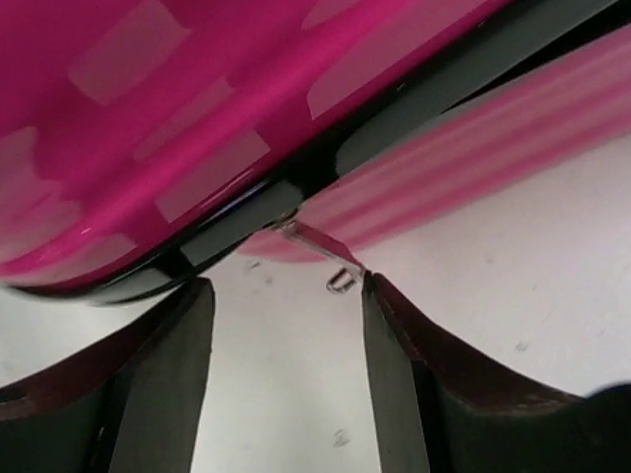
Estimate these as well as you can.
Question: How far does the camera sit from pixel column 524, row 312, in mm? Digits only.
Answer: 210

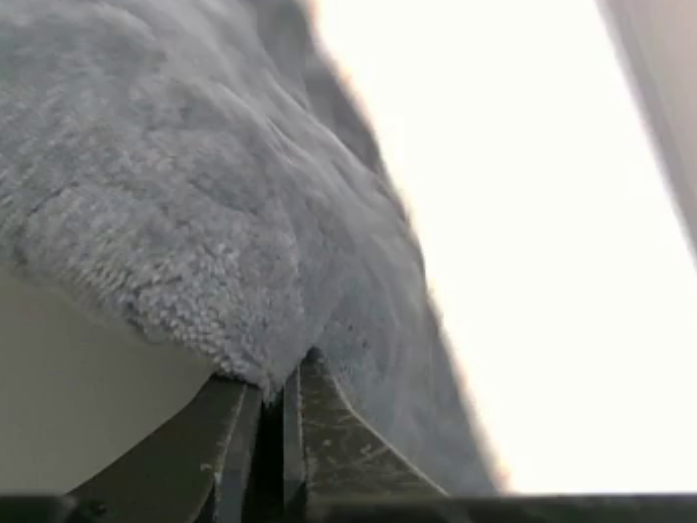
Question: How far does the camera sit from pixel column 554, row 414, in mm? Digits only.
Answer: 447

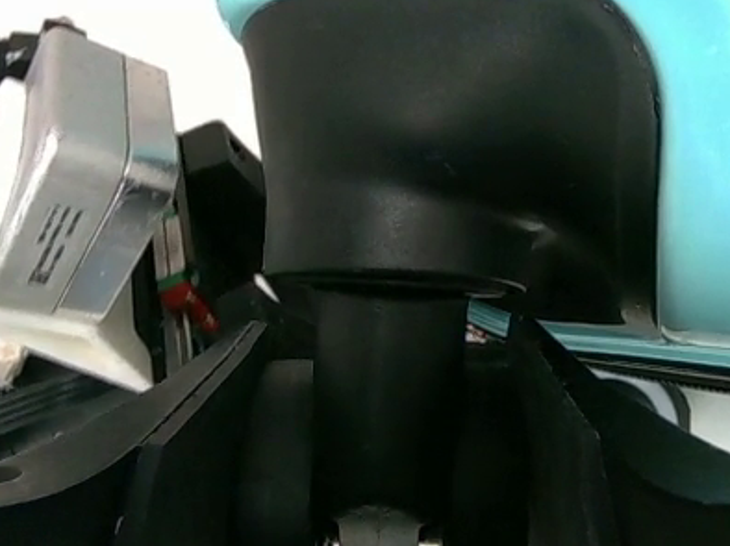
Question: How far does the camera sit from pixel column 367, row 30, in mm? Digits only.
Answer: 103

